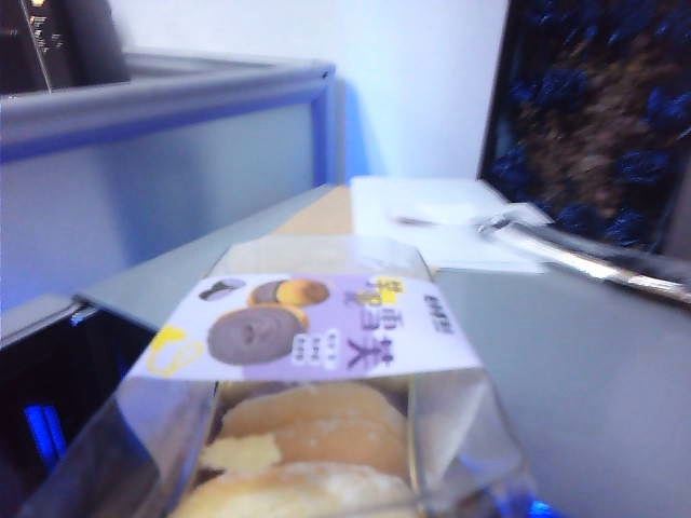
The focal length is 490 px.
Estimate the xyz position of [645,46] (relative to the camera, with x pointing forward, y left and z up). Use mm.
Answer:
(520, -311, 223)

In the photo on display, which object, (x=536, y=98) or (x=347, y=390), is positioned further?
(x=536, y=98)

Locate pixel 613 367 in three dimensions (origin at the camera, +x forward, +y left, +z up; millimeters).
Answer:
(263, -140, -59)

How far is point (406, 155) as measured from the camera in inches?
31.50

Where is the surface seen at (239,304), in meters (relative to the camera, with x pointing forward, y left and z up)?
(0.112, 0.026, -0.011)

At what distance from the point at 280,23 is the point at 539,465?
814 mm

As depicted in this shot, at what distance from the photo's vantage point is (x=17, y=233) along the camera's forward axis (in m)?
0.424

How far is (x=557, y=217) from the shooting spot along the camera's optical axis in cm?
56.8

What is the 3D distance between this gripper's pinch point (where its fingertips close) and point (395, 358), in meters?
0.025

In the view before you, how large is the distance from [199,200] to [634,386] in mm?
502

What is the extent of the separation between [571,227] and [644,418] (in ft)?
1.199

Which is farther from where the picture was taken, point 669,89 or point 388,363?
point 669,89

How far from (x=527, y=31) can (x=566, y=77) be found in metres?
0.069

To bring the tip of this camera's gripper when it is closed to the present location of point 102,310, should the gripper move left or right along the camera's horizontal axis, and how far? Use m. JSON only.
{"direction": "left", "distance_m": 0.144}

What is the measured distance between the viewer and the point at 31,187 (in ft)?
1.396

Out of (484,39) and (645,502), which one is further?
(484,39)

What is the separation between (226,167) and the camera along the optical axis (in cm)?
63.0

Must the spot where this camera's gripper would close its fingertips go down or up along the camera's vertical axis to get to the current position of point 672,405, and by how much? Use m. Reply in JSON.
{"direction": "down", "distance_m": 0.035}

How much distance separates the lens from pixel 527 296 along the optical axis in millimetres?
327

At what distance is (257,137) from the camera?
0.669m

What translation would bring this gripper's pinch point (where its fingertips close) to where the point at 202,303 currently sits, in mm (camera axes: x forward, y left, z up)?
(16, 25, 27)

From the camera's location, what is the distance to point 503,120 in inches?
23.34

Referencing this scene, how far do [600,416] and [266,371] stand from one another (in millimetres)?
199

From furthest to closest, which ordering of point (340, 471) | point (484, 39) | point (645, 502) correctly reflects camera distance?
point (484, 39) → point (645, 502) → point (340, 471)

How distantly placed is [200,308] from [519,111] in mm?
560

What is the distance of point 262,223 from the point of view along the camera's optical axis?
0.420m

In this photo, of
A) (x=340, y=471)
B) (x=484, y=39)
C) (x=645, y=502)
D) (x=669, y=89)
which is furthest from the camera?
(x=484, y=39)
